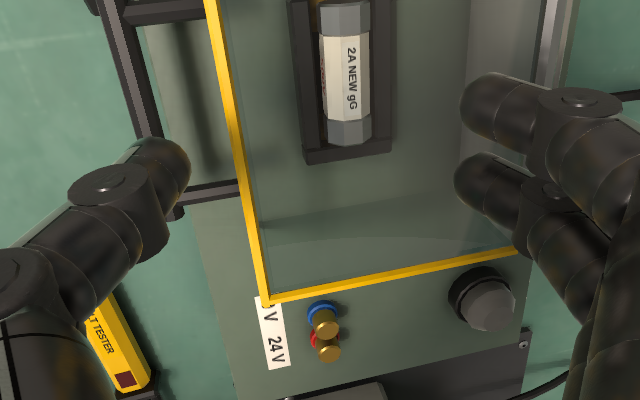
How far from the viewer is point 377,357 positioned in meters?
0.303

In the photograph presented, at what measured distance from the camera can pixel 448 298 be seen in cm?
28.9

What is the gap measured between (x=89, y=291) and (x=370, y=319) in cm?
21.8

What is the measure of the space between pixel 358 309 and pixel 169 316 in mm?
168

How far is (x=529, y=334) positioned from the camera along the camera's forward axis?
451 millimetres

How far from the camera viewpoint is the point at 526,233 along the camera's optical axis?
11.1 cm

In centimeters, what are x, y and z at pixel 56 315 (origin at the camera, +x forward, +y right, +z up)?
(7.5, -4.3, -1.9)

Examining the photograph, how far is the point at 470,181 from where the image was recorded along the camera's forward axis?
124mm

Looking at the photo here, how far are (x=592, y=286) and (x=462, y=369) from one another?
1.331 ft

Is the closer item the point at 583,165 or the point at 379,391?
the point at 583,165

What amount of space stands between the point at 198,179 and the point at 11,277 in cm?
14.2

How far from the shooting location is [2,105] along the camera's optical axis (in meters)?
0.267

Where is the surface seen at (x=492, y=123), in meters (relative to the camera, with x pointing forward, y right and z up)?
(0.108, 0.041, 0.018)

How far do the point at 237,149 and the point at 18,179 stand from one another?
0.215 metres

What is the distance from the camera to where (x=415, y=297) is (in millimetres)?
285

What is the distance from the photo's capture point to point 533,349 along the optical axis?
482mm

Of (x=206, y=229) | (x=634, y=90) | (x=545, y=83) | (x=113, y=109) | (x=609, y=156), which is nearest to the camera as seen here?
(x=609, y=156)

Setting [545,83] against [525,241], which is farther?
[545,83]

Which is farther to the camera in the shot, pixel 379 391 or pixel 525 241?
pixel 379 391

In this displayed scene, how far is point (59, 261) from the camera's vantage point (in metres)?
0.086

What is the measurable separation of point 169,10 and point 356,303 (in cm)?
19.2

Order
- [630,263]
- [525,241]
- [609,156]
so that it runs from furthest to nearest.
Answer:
[525,241] > [609,156] > [630,263]

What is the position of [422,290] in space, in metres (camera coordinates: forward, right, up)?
(0.283, 0.064, -0.056)
